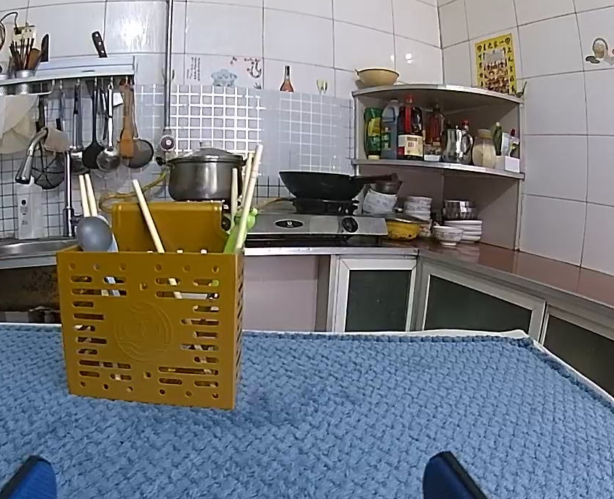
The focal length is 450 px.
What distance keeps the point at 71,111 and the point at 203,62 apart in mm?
563

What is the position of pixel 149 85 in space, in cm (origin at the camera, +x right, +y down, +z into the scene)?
(-59.4, -67.4, 162.7)

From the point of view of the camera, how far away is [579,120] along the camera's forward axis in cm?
143.6

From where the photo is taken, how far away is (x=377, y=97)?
193.1 centimetres

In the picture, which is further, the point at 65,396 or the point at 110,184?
the point at 110,184

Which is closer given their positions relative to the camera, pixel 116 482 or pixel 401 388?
pixel 116 482

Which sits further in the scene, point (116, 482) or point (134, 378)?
point (134, 378)

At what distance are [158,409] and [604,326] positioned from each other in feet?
3.029

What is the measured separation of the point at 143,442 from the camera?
0.286 meters

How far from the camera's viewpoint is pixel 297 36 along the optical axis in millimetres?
1848

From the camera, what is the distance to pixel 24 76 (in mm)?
1352

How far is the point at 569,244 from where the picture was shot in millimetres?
1508

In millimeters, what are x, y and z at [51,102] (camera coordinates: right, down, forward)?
(-943, -607, 1461)

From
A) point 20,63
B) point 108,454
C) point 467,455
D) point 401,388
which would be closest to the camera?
point 108,454

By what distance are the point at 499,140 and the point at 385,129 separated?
1.630ft

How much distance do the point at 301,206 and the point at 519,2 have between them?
1384mm

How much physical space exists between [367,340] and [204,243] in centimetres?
24.7

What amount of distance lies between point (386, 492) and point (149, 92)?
1.716 metres

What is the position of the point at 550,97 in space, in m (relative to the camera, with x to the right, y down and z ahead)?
(0.992, -0.645, 1.550)

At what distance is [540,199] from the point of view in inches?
64.60

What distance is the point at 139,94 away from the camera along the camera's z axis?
161.4 cm

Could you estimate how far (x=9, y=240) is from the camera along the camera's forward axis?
4.606 ft

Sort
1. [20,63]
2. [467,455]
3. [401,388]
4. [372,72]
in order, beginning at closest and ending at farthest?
[467,455] < [401,388] < [20,63] < [372,72]
